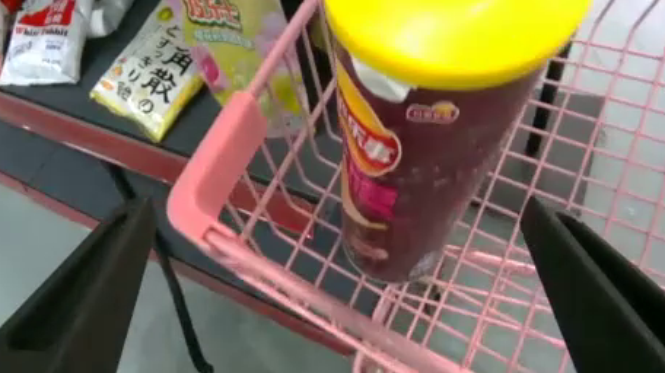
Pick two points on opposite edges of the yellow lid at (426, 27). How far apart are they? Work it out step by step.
Real span ≈ 5.8 cm
Opposite edges: (331, 27), (575, 27)
Span in the image = 575 - 331 = 244 px
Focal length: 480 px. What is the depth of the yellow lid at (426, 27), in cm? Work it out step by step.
Distance = focal length × real span / span in the image = 480 × 5.8 / 244 = 11.4 cm
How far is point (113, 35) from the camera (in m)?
0.634
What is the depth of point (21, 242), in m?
1.195
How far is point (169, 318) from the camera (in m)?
1.084
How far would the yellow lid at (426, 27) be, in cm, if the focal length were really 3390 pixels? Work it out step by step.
Distance = focal length × real span / span in the image = 3390 × 5.8 / 244 = 80.6 cm
